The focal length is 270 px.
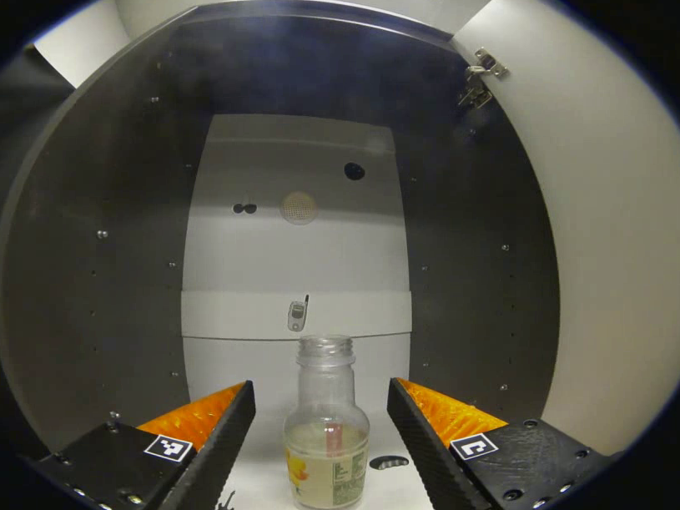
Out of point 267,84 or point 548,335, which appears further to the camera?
point 267,84

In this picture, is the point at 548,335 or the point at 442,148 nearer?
the point at 548,335

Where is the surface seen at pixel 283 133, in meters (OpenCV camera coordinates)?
(-0.096, -0.242, 0.414)

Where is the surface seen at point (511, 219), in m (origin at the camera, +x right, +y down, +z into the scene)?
(0.156, -0.037, 0.204)

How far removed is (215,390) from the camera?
0.296 m

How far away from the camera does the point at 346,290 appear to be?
368 mm

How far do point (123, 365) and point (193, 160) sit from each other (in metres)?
0.323

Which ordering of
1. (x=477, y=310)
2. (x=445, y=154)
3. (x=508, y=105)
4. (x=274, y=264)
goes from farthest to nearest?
(x=274, y=264) > (x=445, y=154) > (x=477, y=310) > (x=508, y=105)

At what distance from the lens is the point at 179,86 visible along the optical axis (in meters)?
0.214

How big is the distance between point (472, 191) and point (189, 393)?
46.9 centimetres

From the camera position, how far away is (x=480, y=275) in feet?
0.820

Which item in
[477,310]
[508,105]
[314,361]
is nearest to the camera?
[314,361]

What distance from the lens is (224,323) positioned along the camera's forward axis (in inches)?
12.48

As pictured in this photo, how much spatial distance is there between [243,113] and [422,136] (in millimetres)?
317

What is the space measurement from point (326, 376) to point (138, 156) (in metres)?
0.254

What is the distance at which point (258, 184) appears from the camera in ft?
1.243

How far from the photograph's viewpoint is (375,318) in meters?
0.369

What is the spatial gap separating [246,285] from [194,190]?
0.600ft

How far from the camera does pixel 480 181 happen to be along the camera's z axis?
0.802 ft

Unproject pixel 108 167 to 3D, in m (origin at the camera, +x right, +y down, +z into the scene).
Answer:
(-0.169, -0.077, 0.131)

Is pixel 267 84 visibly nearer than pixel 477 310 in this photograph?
No

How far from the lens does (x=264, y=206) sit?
37.2 cm

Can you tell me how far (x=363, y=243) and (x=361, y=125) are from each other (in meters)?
0.269
